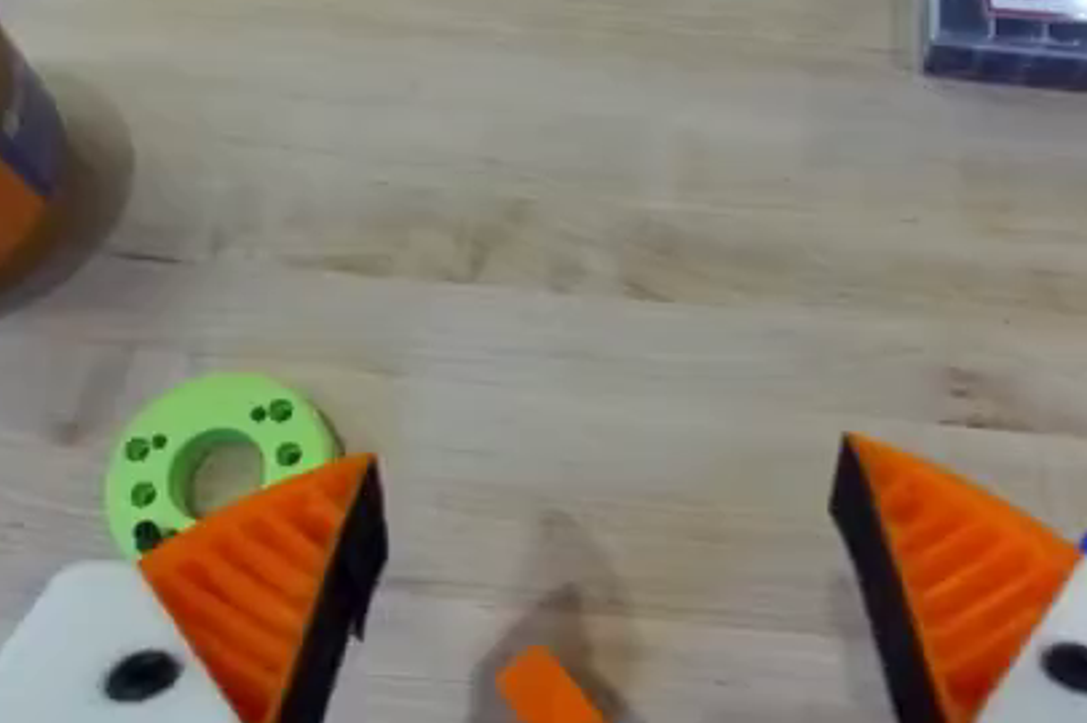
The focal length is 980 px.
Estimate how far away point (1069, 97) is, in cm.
46.3
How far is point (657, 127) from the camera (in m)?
0.459
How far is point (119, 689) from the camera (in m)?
0.116
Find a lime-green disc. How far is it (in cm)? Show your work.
Pixel: (207, 461)
Edges: (105, 493), (306, 398)
Span in pixels = √((306 − 105)² + (493 − 398)²) = 222 px
Physical span ≈ 8.5 cm
Depth = focal length × physical span / span in pixels = 980 × 8.5 / 222 = 37.5 cm
